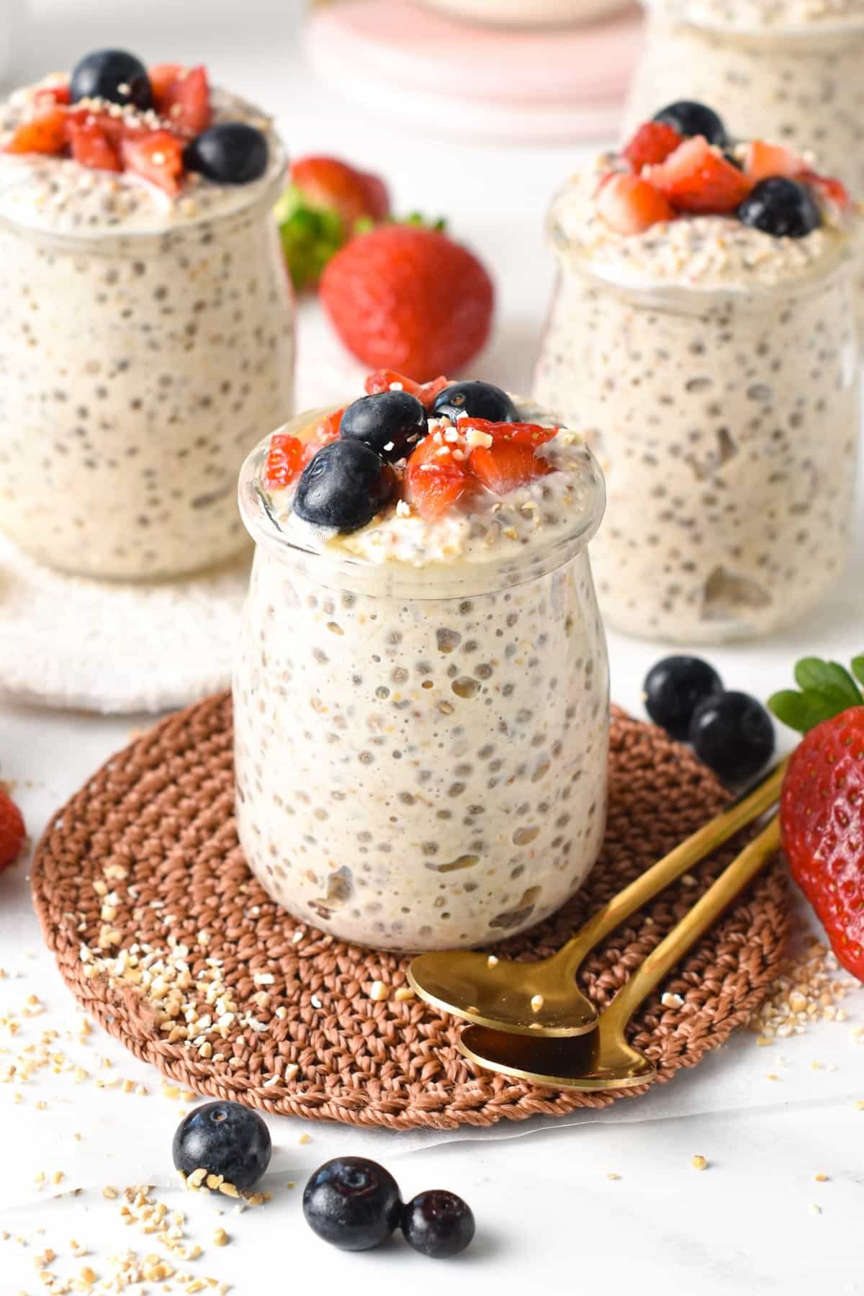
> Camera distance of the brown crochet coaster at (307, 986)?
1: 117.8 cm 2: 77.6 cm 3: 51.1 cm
3: 51.1 cm
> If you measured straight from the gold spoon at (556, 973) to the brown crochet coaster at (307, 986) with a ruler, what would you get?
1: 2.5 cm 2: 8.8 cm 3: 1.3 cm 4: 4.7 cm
4: 4.7 cm
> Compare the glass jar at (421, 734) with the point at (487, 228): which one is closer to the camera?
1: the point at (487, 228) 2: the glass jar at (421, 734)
2: the glass jar at (421, 734)
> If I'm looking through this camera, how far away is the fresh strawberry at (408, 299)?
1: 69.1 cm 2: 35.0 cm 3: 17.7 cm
1: 69.1 cm
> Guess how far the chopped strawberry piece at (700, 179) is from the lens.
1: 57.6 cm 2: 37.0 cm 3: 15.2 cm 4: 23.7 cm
1: 57.6 cm
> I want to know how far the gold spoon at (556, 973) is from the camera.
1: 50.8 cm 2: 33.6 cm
1: 50.8 cm
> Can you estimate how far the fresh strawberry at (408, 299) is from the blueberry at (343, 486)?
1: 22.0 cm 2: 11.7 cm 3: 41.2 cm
1: 22.0 cm
